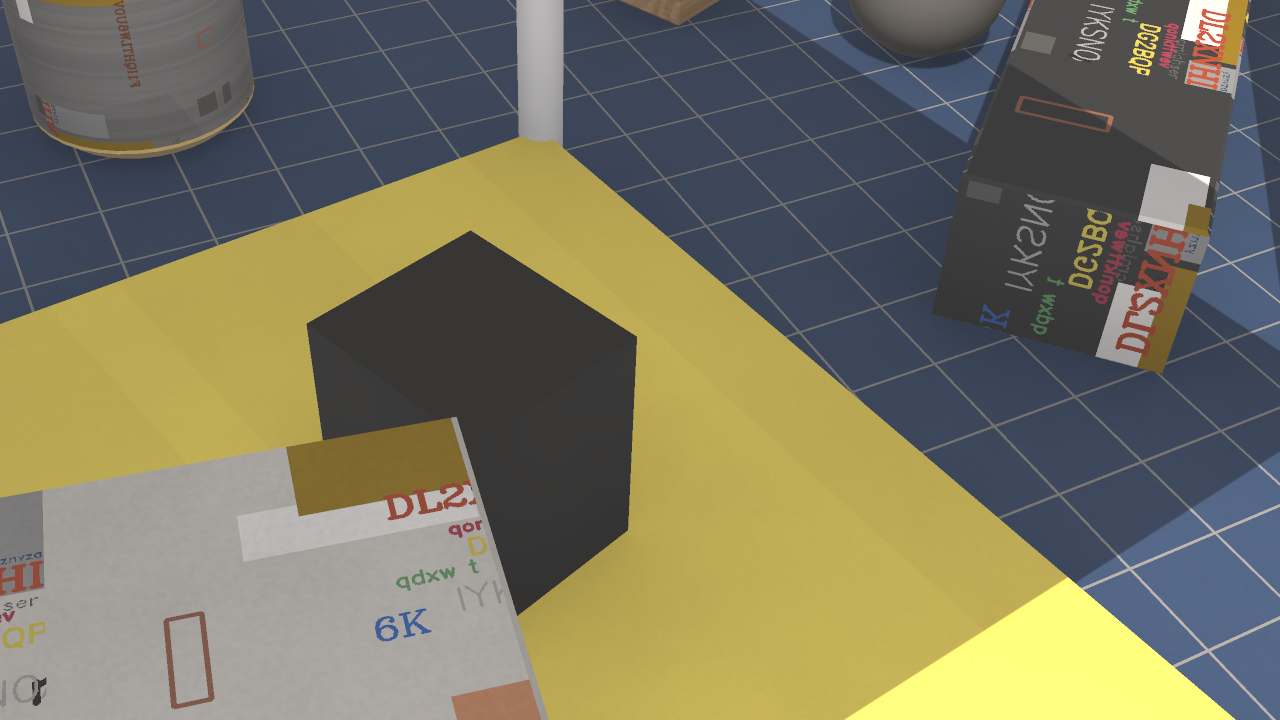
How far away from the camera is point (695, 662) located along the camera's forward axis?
248 millimetres

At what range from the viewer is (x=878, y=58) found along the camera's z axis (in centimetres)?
41.4

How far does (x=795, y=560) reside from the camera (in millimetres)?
264

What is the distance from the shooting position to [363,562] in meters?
0.16

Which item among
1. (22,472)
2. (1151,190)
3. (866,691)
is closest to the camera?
(866,691)

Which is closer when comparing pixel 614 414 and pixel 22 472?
pixel 614 414

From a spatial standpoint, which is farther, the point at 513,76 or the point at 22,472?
the point at 513,76

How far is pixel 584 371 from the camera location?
0.23 metres

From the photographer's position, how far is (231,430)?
28.3 centimetres

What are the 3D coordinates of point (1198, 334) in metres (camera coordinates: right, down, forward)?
(0.120, -0.005, 0.333)

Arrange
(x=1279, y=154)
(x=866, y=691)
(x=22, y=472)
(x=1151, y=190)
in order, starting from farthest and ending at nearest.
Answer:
(x=1279, y=154) → (x=1151, y=190) → (x=22, y=472) → (x=866, y=691)

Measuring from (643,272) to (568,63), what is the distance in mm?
105

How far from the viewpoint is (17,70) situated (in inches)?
15.51

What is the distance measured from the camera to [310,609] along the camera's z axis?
0.507 ft

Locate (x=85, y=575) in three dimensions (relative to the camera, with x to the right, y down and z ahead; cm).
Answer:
(-5.6, 2.2, 15.7)

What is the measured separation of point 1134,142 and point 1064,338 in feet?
0.14

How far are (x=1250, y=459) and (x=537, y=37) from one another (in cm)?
17.2

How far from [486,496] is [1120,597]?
0.398 feet

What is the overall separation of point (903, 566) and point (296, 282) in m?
0.14

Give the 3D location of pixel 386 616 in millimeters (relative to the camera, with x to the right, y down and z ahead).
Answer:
(-25, 26, 154)

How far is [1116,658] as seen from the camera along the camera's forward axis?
25.1cm

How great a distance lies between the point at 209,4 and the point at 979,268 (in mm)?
181
